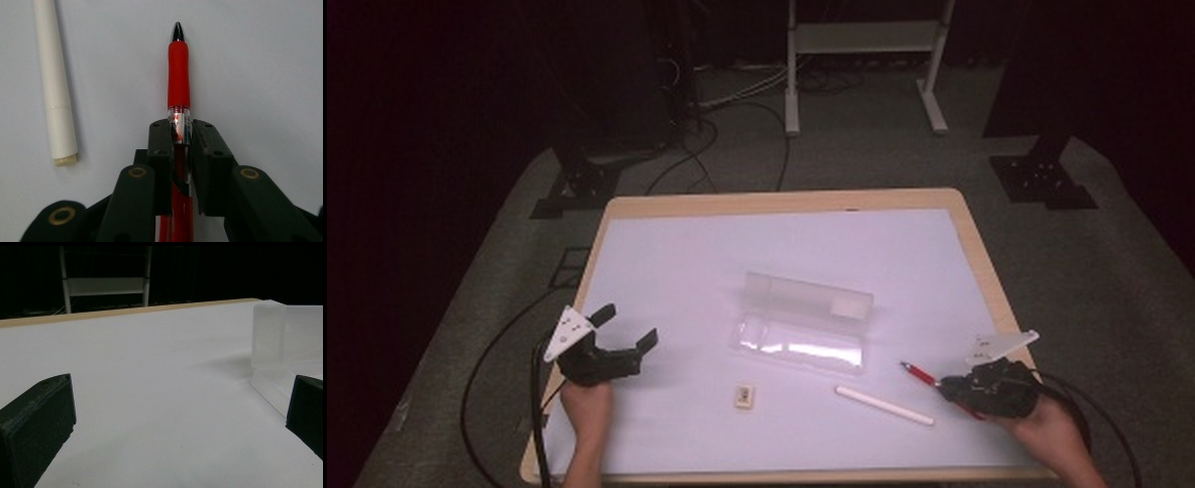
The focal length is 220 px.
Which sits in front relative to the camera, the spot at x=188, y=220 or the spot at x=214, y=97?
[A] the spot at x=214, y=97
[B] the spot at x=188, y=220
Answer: B
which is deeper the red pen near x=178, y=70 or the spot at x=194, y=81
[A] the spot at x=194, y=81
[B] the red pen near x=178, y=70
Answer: A
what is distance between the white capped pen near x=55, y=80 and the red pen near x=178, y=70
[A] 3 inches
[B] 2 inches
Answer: A
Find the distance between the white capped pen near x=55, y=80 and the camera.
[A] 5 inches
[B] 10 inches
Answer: A
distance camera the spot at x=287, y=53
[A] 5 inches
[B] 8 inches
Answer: A
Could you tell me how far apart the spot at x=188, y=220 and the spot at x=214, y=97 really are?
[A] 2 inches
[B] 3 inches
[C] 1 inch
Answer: B
